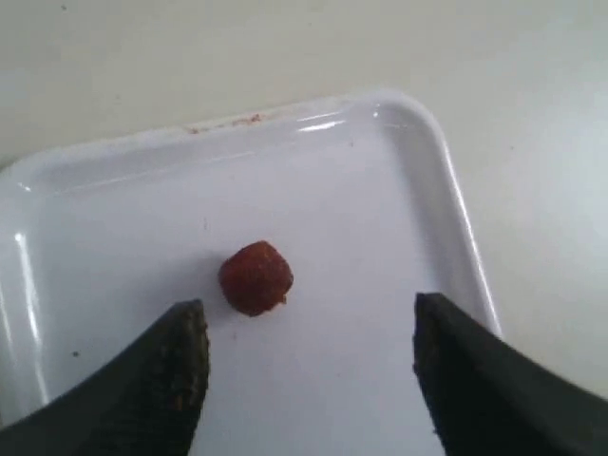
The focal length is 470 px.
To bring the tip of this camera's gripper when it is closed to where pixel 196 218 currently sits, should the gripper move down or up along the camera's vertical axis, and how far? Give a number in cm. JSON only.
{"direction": "up", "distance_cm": 2.7}

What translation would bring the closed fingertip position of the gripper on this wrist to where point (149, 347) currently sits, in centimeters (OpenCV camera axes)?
(-3.1, -0.5, -2.8)

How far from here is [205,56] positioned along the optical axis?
0.675 ft

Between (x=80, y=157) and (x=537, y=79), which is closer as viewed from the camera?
(x=80, y=157)

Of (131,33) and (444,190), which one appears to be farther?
(444,190)

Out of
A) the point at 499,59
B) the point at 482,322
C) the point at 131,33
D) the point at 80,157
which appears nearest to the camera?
the point at 80,157

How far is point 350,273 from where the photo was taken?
20.7cm

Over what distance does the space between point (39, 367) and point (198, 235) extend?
2.81 inches

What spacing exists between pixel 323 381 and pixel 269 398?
24 millimetres

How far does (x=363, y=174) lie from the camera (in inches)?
8.50

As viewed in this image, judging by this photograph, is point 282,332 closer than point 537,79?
Yes

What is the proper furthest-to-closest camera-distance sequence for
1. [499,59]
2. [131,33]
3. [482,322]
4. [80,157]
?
[499,59] → [482,322] → [131,33] → [80,157]

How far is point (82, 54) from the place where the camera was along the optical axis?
192 mm

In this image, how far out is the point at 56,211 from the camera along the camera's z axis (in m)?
0.177

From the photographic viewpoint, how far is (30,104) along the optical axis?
0.602ft

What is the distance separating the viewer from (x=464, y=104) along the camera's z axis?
0.785 feet

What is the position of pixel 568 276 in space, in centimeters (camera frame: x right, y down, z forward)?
(13.6, 3.6, 24.1)

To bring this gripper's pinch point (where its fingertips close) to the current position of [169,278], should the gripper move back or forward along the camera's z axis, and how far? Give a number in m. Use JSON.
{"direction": "forward", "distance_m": 0.065}

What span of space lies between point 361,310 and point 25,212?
13.8cm

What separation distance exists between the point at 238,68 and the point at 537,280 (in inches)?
7.00

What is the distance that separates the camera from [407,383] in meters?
0.206

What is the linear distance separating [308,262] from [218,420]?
0.233 ft

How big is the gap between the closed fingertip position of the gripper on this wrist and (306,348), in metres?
0.081

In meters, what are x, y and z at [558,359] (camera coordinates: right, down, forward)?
(0.126, 0.075, 0.232)

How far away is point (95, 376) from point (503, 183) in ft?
0.698

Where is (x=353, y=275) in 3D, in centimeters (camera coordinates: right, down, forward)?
(2.3, 3.0, 20.7)

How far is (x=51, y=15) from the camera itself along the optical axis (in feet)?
0.628
